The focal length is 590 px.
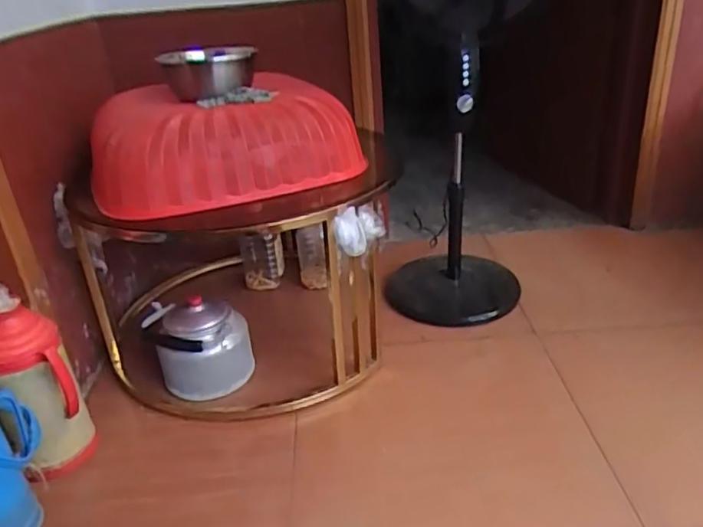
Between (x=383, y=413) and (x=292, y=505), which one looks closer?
(x=292, y=505)

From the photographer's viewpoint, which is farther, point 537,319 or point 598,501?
point 537,319

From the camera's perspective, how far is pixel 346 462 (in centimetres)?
112.6

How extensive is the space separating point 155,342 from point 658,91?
1.646 m

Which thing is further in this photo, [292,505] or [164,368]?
[164,368]

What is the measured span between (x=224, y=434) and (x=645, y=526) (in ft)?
2.577

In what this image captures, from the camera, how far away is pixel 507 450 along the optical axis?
110.6cm

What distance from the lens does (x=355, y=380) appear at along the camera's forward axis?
1.325 metres

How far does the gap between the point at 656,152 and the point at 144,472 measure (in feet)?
5.904

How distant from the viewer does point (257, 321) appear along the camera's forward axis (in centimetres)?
157.4

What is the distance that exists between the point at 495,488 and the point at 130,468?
69.9 centimetres

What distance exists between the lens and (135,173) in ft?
3.054

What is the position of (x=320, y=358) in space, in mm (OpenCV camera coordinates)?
(-73, 221, 1385)

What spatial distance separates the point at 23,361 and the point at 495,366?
0.942 meters

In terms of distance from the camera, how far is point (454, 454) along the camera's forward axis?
1.115 m

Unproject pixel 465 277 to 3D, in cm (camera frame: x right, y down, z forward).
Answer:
(31.2, 3.9, 162.1)

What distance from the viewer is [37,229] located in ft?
4.053

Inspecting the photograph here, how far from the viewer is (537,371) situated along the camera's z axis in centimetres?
130.4

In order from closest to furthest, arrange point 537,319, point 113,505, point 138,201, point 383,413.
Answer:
point 138,201
point 113,505
point 383,413
point 537,319

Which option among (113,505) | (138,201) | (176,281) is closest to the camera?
(138,201)

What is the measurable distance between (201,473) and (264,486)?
0.132 m

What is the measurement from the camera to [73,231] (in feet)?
4.036

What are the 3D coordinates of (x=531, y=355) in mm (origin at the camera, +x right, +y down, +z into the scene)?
(419, 213, 1381)
